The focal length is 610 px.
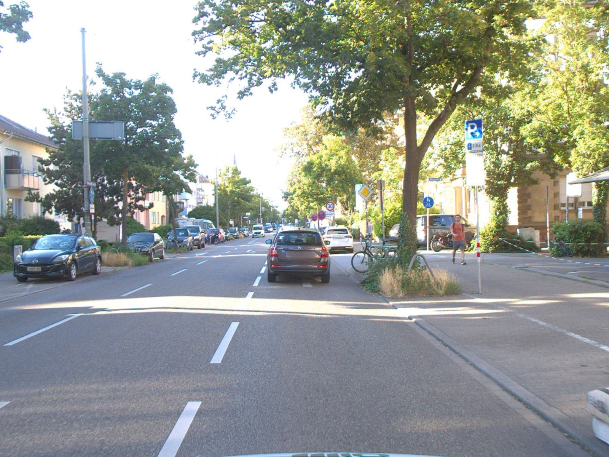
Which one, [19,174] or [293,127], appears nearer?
[19,174]

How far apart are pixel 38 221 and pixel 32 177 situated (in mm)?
4192

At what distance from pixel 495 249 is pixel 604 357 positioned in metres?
25.3

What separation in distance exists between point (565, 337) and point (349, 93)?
26.8 ft

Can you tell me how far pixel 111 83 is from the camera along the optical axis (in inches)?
1086

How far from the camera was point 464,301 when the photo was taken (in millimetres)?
12098

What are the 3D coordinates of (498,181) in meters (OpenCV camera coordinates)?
(9.93, -2.31, 31.43)

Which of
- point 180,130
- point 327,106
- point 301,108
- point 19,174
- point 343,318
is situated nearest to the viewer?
point 343,318

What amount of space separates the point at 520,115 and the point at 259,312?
66.2 feet

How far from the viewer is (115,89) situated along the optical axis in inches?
1087

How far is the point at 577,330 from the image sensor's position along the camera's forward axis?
8497mm

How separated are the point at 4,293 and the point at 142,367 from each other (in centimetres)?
1182

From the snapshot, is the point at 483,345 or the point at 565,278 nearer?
the point at 483,345

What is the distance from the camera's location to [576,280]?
1485cm

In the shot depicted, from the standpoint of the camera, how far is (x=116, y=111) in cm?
2722

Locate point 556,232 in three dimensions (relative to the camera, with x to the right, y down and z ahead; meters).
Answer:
(10.75, 0.14, 26.19)

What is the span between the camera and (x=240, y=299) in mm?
12730

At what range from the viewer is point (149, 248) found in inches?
1206

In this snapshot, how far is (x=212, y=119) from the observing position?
18522mm

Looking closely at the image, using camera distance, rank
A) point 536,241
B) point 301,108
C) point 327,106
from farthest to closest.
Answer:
point 301,108 → point 536,241 → point 327,106

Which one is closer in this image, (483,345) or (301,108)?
(483,345)

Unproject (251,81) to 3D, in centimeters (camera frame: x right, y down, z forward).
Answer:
(-141, -376, 1650)

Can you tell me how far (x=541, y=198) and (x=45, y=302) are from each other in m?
28.6
